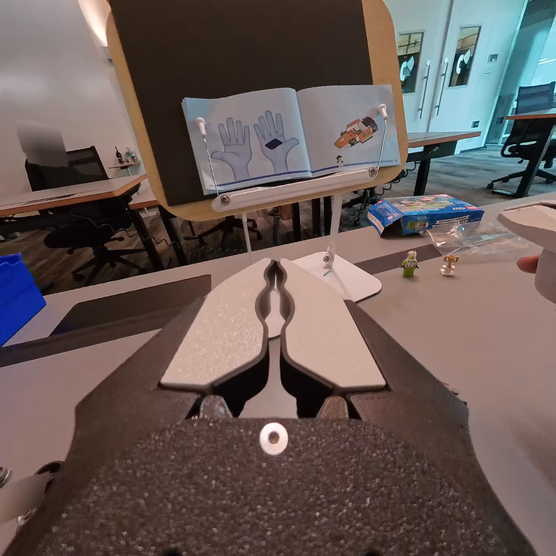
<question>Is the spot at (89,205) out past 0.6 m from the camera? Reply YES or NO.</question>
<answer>YES</answer>
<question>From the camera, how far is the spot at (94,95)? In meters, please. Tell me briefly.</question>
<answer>The distance from the camera to the spot at (94,95) is 3.3 m.</answer>
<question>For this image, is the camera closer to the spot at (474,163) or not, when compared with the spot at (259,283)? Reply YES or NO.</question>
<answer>NO</answer>
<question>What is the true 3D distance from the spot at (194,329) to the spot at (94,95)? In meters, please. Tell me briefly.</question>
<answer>The spot at (194,329) and the spot at (94,95) sit about 4.8 m from each other.</answer>
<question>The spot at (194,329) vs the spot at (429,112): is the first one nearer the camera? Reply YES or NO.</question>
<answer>YES</answer>
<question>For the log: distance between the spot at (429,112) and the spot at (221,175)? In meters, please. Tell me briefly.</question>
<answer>Measured in 3D, the distance from the spot at (429,112) to the spot at (221,175) is 5.9 m.</answer>
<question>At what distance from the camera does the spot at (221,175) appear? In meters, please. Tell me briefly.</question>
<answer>The spot at (221,175) appears at a camera distance of 0.3 m.</answer>
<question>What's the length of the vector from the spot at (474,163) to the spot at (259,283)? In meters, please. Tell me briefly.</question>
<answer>The distance separating the spot at (474,163) and the spot at (259,283) is roughly 5.6 m.</answer>
